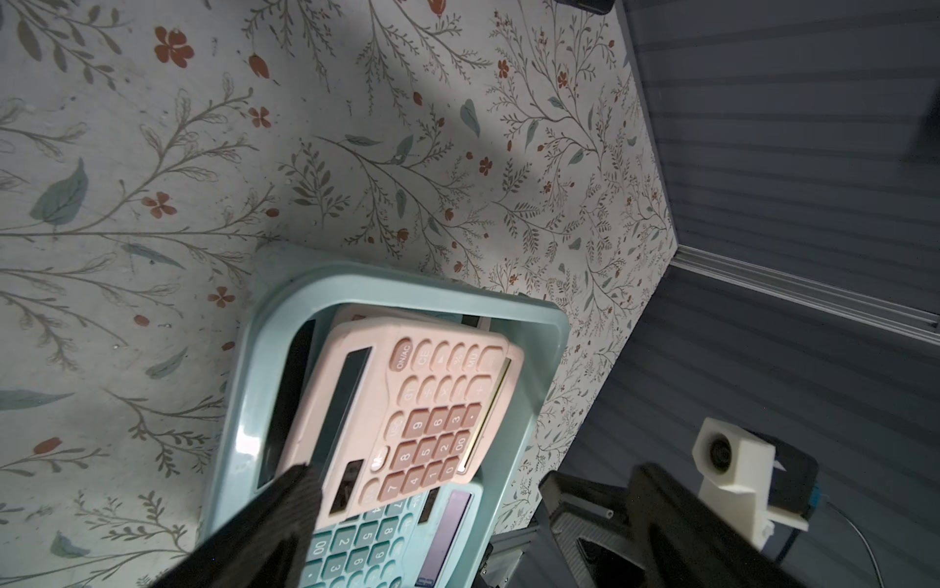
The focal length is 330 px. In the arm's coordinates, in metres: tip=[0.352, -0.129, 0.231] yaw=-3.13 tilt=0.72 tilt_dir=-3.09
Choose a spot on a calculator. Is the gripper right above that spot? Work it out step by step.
Calculator: at (412, 382)
Going straight down, the gripper lands at: (342, 340)
Offset right in the image ~ 0.034 m
Offset up in the image ~ -0.040 m
Image right, in the arm's axes = (cos(yaw), sin(yaw)) = (cos(-3.13), sin(-3.13)) = (-1.000, -0.012)
Image up, in the arm's axes = (-sin(yaw), cos(yaw)) = (0.012, -1.000)
Move = offset right * image right + offset up * image up = 0.034 * (-1.000, -0.012) + (-0.040) * (0.012, -1.000) = (-0.034, 0.040) m
Goal = tip + move = (0.352, -0.129) + (-0.034, 0.040) = (0.318, -0.089) m
Distance to move = sqrt((-0.034)**2 + 0.040**2) = 0.052 m
Lined up (within 0.02 m)? 0.052 >= 0.02, so no
